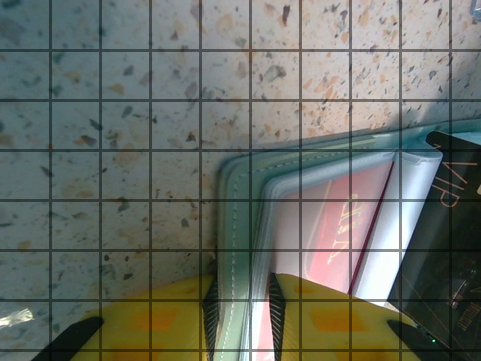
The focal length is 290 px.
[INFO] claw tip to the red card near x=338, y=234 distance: 38 millimeters
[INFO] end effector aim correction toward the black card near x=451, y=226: 77 millimeters right; 8 millimeters up
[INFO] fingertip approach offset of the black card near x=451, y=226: 22 millimeters
